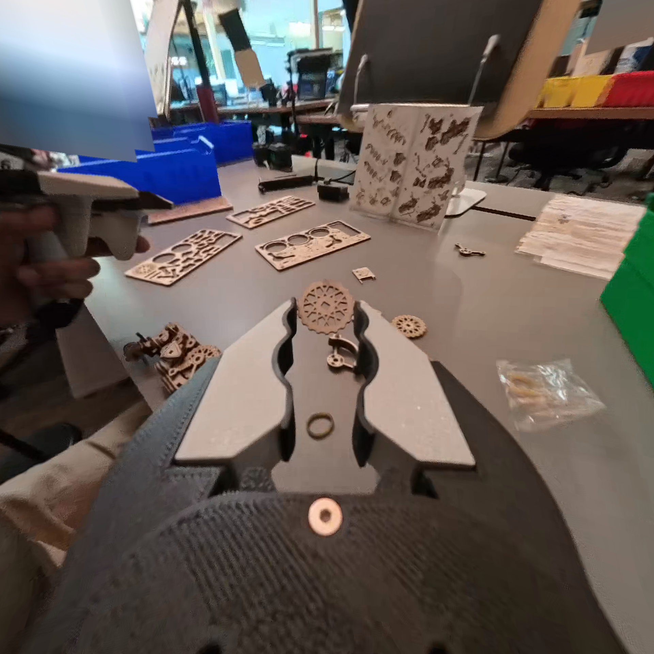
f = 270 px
As seen in the photo, which lies farther from the camera: the gear wheel @ x=325, y=306 or the point at x=416, y=121?
A. the gear wheel @ x=325, y=306 B. the point at x=416, y=121
B.
Estimate the real-world distance between the gear wheel @ x=325, y=306 and the point at x=115, y=311.
A. 6.6 cm B. 14.3 cm C. 31.0 cm D. 67.5 cm
C.
Range to the point at x=115, y=311?
A. 33.2 cm B. 65.0 cm
A.
How much distance lies between the point at x=633, y=314 and the point at x=641, y=122, point to point?
A. 76.6 cm B. 36.3 cm C. 341.2 cm D. 161.7 cm
D.
Does the camera see the point at x=177, y=520 from a shorter distance than the point at x=306, y=368?
A. Yes B. No
A.
What is the distance between the camera and the point at x=641, y=122?
A. 66.5 cm B. 114.5 cm
B.
Can you tell how far the point at x=633, y=314 is from the camera?
A. 24.1 cm B. 41.0 cm
A.
Let me know the depth of the point at x=1, y=338.
A. 41.2 cm B. 95.0 cm C. 62.5 cm D. 144.2 cm
D.
